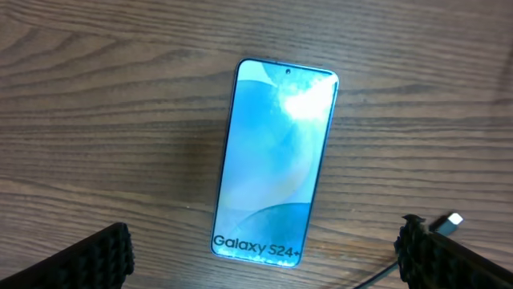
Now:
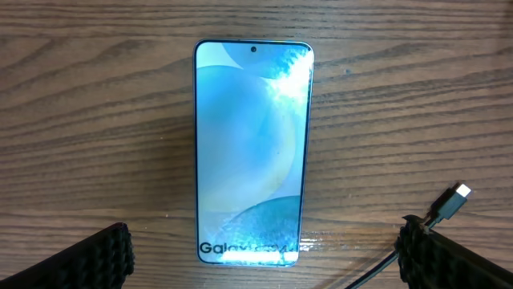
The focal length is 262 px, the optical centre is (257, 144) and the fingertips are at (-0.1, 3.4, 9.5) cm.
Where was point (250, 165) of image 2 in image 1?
[271, 171]
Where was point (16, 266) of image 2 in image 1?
[44, 234]
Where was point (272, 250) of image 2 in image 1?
[279, 251]
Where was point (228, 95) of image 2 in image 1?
[260, 107]
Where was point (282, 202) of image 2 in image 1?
[294, 208]
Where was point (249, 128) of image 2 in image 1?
[274, 138]
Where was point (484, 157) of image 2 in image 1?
[476, 191]
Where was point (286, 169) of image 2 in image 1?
[301, 179]
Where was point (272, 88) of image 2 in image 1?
[299, 107]
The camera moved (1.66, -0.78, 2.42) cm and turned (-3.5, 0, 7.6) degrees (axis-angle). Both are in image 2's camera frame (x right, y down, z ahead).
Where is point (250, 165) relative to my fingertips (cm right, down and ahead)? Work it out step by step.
In image 1: (271, 171)
Lens distortion: small
Corrected for the turn = (271, 171) rotated by (3.5, 0, -7.6) degrees = (273, 153)
Shift in x = 273 - 250 = 23 px
Pixels from centre = 273 - 257 = 16 px
Depth = (focal length * move right - pixels from centre * move ahead) / shift = (262 * 1.66 - 16 * 2.42) / 23 = (434.92 - 38.72) / 23 = 396.2 / 23 = 17.2 cm
Right of the camera = (x - centre x) * depth / focal length = (250 - 257) * 17.2 / 262 = -0.5 cm
Down from the camera = (y - centre y) * depth / focal length = (165 - 144) * 17.2 / 262 = 1.4 cm
Offset = (right, down, depth) - fingertips = (-0.5, 1.4, 17.2) - (-0.1, 3.4, 9.5) = (-0.4, -2.0, 7.7) cm
Would the fingertips close on that exact spot? no
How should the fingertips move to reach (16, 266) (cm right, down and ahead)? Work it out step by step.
In image 1: (44, 234)
Lens distortion: small
Corrected for the turn = (44, 234) rotated by (3.5, 0, -7.6) degrees = (61, 243)
Shift in x = 61 - 16 = 45 px
Pixels from centre = 61 - 257 = -196 px
Depth = (focal length * move right - pixels from centre * move ahead) / shift = (262 * 1.66 - (-196) * 2.42) / 45 = (434.92 - (-474.32)) / 45 = 909.24 / 45 = 20.2 cm
Right of the camera: about -18.8 cm
Down from the camera: about 9.4 cm
Offset = (right, down, depth) - fingertips = (-18.8, 9.4, 20.2) - (-0.1, 3.4, 9.5) = (-18.7, 6.0, 10.7) cm
Would the fingertips close on that exact spot? no
